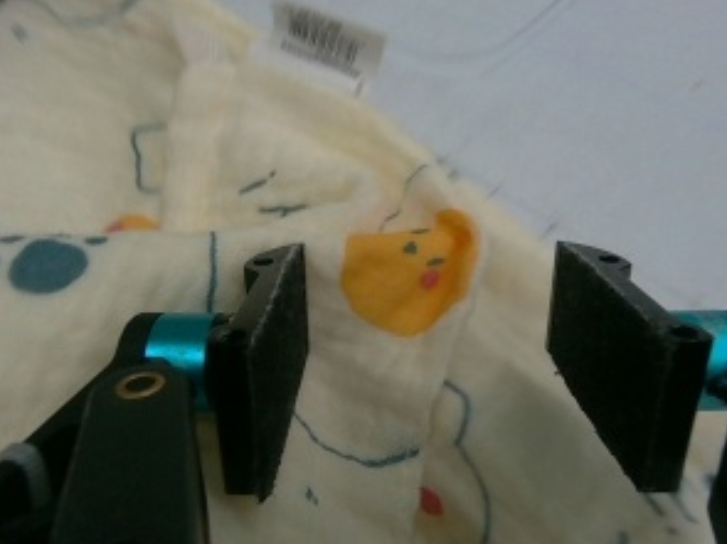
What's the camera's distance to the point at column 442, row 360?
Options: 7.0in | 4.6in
4.6in
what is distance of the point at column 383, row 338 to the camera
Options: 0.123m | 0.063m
0.123m
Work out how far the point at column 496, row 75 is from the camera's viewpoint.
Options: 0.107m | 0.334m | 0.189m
0.189m
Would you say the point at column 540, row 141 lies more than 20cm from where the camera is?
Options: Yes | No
No
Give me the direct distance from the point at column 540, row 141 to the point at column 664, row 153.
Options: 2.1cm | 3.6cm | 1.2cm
3.6cm
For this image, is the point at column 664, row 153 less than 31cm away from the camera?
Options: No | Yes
Yes
